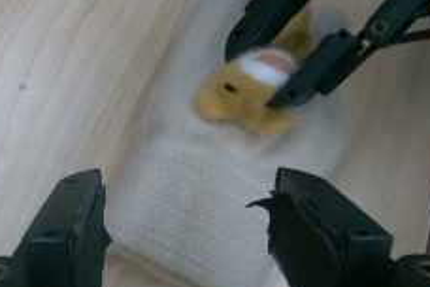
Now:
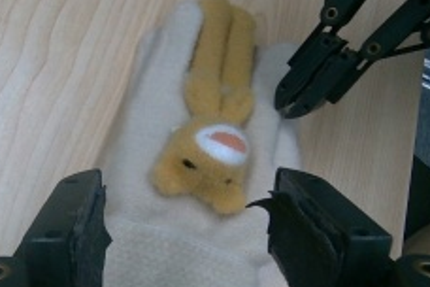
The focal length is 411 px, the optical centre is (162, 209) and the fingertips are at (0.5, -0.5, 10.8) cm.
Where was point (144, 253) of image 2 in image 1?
[184, 173]
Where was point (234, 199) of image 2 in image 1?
[276, 126]
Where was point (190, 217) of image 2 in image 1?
[230, 143]
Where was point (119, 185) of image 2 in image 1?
[165, 108]
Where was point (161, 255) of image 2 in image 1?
[200, 177]
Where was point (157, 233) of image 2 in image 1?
[198, 156]
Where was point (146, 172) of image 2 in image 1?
[191, 96]
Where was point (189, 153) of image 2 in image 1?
[231, 77]
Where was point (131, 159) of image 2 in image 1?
[178, 84]
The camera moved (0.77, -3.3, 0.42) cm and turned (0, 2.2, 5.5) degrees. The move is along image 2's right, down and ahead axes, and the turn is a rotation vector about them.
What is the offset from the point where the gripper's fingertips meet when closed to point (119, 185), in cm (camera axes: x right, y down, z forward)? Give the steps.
In image 1: (165, 108)
Lens distortion: small
With the camera's turn undone = (165, 108) rotated by (0, -2.2, -5.5) degrees = (140, 109)
Disparity in y = 109 − 185 = -76 px
Pixels from centre = 109 − 209 = -100 px
Depth = (focal length × move down − pixels from centre × move ahead) / disparity = (411 × (-3.3) − (-100) × 0.42) / (-76) = (-1356.3 − (-42)) / (-76) = -1314.3 / (-76) = 17.3 cm
Right of the camera = (x − centre x) × depth / focal length = (119 − 162) × 17.3 / 411 = -1.8 cm
Down from the camera = (y − centre y) × depth / focal length = (185 − 209) × 17.3 / 411 = -1.0 cm
Offset = (right, down, depth) − fingertips = (-1.8, -1.0, 17.3) − (0.5, -0.5, 10.8) = (-2.3, -0.5, 6.5) cm
Would closing now pinch that exact spot? no
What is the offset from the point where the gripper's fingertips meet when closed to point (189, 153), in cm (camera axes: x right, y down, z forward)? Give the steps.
In image 1: (231, 77)
Lens distortion: small
With the camera's turn undone = (231, 77) rotated by (0, -2.2, -5.5) degrees = (202, 72)
Disparity in y = 72 − 153 = -81 px
Pixels from centre = 72 − 209 = -137 px
Depth = (focal length × move down − pixels from centre × move ahead) / disparity = (411 × (-3.3) − (-137) × 0.42) / (-81) = (-1356.3 − (-57.54)) / (-81) = -1298.76 / (-81) = 16.0 cm
Right of the camera = (x − centre x) × depth / focal length = (189 − 162) × 16.0 / 411 = 1.1 cm
Down from the camera = (y − centre y) × depth / focal length = (153 − 209) × 16.0 / 411 = -2.2 cm
Offset = (right, down, depth) − fingertips = (1.1, -2.2, 16.0) − (0.5, -0.5, 10.8) = (0.6, -1.7, 5.2) cm
Would closing now pinch that exact spot? no
